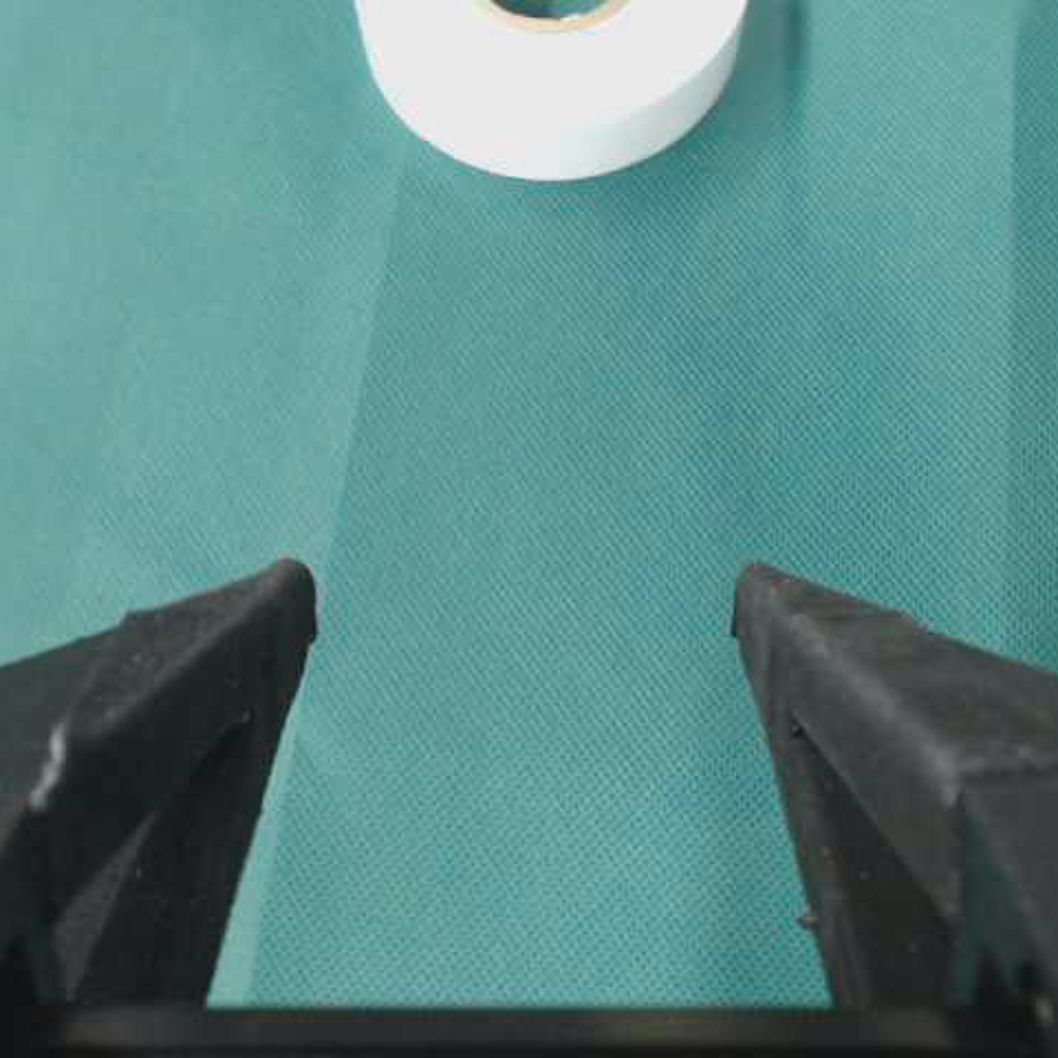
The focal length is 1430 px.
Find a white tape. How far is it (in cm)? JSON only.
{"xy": [549, 98], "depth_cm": 26.1}
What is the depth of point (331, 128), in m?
0.282
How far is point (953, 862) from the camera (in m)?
0.094
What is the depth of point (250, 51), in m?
0.288
